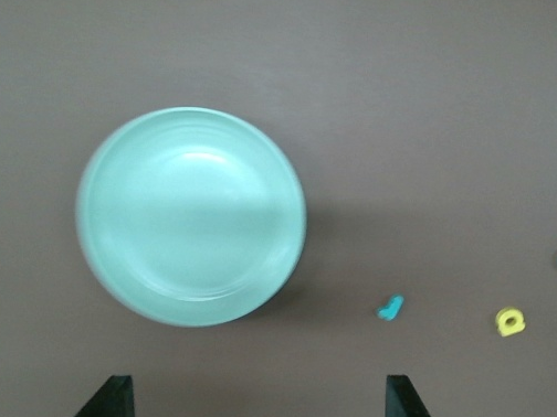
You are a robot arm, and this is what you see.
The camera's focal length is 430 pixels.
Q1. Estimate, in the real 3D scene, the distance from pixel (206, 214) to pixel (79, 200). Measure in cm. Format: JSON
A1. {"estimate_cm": 12.0}

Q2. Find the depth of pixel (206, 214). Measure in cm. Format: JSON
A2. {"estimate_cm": 39.9}

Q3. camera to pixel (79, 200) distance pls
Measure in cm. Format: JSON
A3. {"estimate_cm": 40.2}

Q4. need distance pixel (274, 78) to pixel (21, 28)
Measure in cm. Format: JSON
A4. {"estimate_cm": 22.5}

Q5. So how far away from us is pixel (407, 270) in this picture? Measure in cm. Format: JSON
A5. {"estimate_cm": 41.4}

